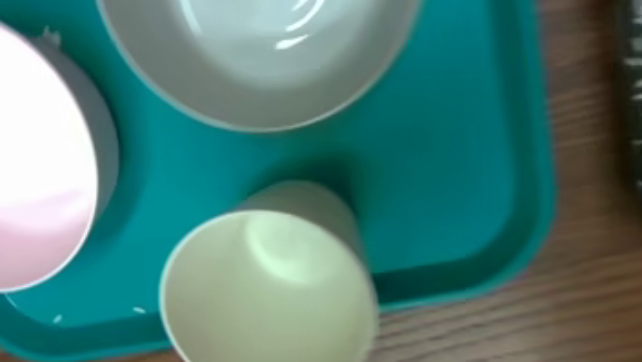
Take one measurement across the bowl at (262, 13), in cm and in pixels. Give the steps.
True size ≈ 11.2 cm
Edge pixels: (108, 28), (411, 28)
Apparent size = 411 - 108 = 303 px
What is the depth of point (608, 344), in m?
0.298
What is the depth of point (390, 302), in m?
0.283
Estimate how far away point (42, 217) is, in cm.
28.9
